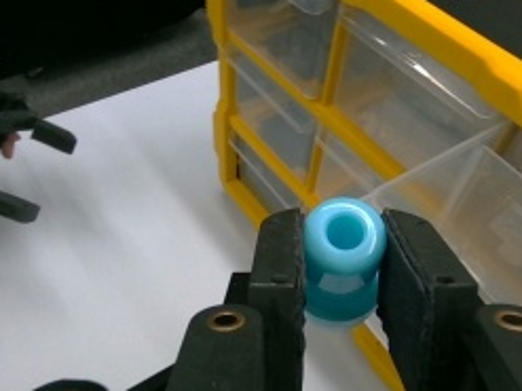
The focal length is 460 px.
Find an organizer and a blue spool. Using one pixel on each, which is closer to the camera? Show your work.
Organizer: pixel (434, 98), depth ≈ 24.3 cm
Blue spool: pixel (343, 235), depth ≈ 10.2 cm
Compare the depths: 10.2 < 24.3
Closer to the camera: blue spool
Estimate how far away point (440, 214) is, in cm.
23.3
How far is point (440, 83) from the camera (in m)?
0.224
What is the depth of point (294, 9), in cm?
30.2
